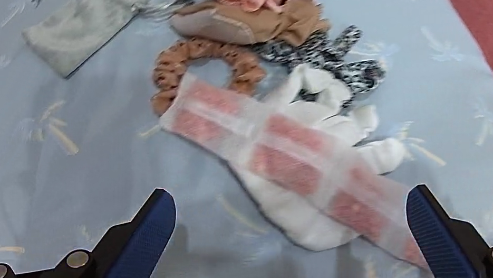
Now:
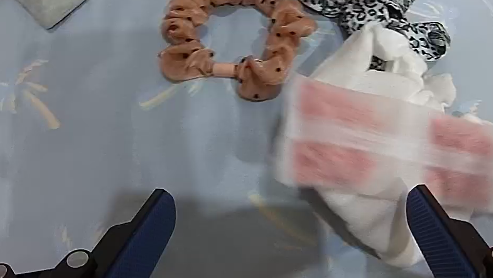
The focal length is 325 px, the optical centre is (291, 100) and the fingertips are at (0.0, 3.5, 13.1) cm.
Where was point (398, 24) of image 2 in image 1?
[333, 65]
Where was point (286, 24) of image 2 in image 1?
[243, 73]
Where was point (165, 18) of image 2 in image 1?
[155, 70]
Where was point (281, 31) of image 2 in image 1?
[239, 79]
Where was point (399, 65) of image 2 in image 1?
[324, 97]
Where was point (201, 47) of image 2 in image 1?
[182, 92]
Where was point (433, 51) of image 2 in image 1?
[367, 84]
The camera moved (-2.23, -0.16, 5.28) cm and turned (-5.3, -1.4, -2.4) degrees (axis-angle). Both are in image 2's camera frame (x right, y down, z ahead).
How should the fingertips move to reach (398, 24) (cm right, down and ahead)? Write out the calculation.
In image 1: (333, 65)
Lens distortion: too large to triangulate
Depth ~ 16.8 cm
Right of the camera ~ 5.9 cm
Down from the camera ~ -4.2 cm
From the fingertips = (right, down, depth) - fingertips = (5.9, -4.2, 16.8) - (0.0, 3.5, 13.1) = (5.9, -7.7, 3.7) cm
Would closing now pinch that exact spot? no
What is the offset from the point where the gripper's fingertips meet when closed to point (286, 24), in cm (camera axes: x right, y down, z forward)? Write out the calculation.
In image 1: (243, 73)
Lens distortion: small
With the camera's turn undone = (243, 73) rotated by (5.3, 1.4, 2.4) degrees = (252, 41)
Disparity in x = 252 - 286 = -34 px
Pixels from centre = 252 - 291 = -39 px
Depth = (focal length * move right - pixels from centre * move ahead) / disparity = (325 * (-2.23) - (-39) * 5.28) / (-34) = (-724.75 - (-205.92)) / (-34) = -518.83 / (-34) = 15.3 cm
Right of the camera = (x - centre x) * depth / focal length = (286 - 291) * 15.3 / 325 = -0.2 cm
Down from the camera = (y - centre y) * depth / focal length = (24 - 100) * 15.3 / 325 = -3.6 cm
From the fingertips = (right, down, depth) - fingertips = (-0.2, -3.6, 15.3) - (0.0, 3.5, 13.1) = (-0.2, -7.1, 2.2) cm
Would closing now pinch that exact spot? no
